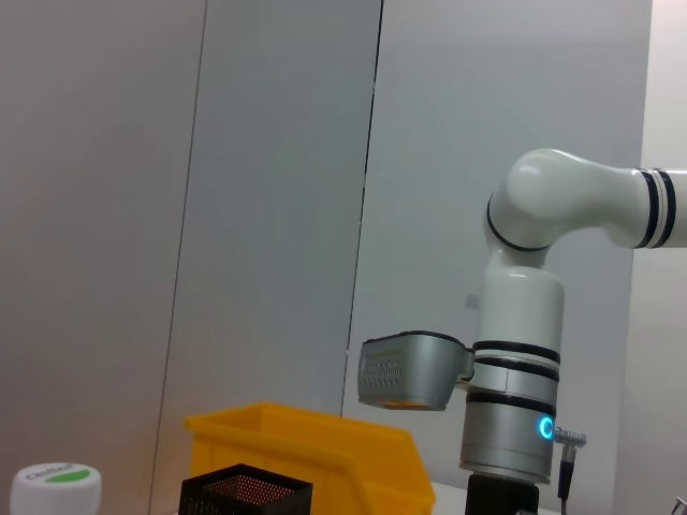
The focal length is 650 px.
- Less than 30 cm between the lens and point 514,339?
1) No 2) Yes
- 1
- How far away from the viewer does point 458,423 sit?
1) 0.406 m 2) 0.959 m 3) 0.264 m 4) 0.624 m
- 2
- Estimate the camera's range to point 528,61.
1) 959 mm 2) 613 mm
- 1
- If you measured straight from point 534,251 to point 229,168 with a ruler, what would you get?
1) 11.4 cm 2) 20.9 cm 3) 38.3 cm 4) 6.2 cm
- 3
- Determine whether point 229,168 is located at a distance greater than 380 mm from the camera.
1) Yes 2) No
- 1
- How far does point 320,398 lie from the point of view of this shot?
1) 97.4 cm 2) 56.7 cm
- 1
